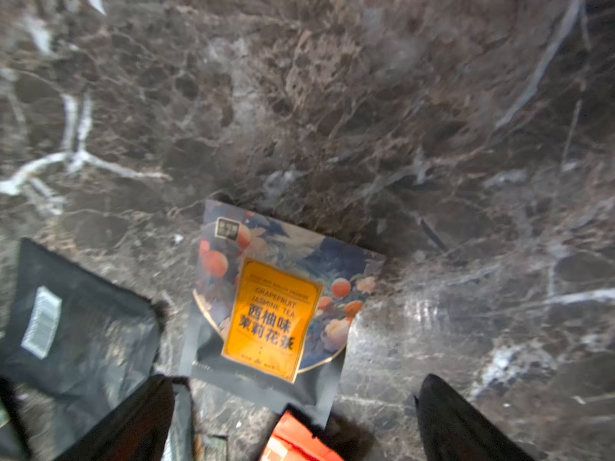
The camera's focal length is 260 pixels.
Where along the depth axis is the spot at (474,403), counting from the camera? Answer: 12.6 cm
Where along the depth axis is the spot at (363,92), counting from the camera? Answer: 10.3 cm
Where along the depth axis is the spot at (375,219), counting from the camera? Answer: 11.3 cm
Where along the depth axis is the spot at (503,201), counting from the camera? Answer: 10.8 cm
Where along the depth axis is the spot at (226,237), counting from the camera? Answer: 11.9 cm
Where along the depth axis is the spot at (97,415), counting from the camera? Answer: 14.5 cm
